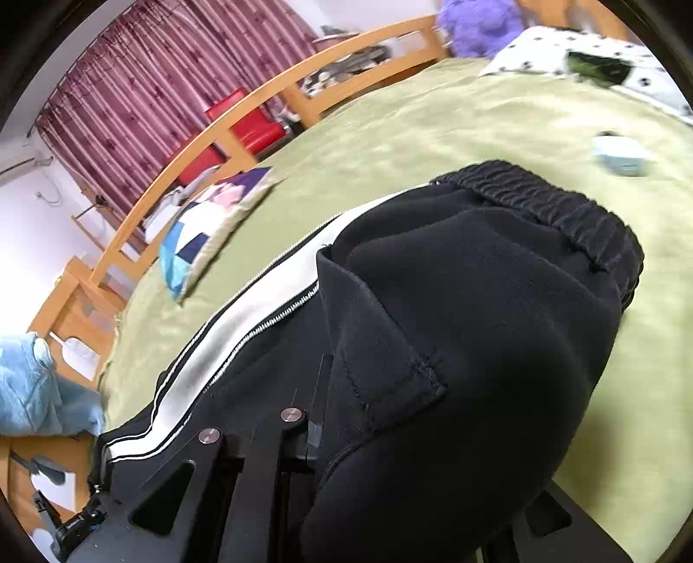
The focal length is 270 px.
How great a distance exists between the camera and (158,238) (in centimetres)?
77.8

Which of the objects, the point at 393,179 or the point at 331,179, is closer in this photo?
the point at 393,179

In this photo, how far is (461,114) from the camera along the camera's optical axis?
0.370 metres

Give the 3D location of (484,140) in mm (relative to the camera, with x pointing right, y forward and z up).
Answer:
(179, 285, 209)

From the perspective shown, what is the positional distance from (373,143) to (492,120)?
0.229 meters

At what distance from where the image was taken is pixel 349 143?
0.513m

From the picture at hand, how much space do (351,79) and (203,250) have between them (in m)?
0.762

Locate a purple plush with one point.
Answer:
(476, 26)

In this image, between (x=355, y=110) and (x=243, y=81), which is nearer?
(x=355, y=110)

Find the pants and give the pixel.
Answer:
(468,346)

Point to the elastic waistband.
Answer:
[550,208]

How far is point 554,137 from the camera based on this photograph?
222mm

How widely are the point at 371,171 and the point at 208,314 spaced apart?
1.092ft

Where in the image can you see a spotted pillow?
(563, 52)

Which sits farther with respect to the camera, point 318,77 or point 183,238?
point 318,77

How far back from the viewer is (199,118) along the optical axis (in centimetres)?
143.5

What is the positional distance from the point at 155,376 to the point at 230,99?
1.908 metres

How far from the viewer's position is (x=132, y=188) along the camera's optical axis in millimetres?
1495

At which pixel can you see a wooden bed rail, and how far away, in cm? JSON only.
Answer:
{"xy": [208, 134], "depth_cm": 64.2}

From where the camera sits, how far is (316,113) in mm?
737

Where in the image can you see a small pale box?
[622, 156]

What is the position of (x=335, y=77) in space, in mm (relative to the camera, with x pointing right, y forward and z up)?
(-97, 1227, 1324)

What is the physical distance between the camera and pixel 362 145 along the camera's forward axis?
46.9cm
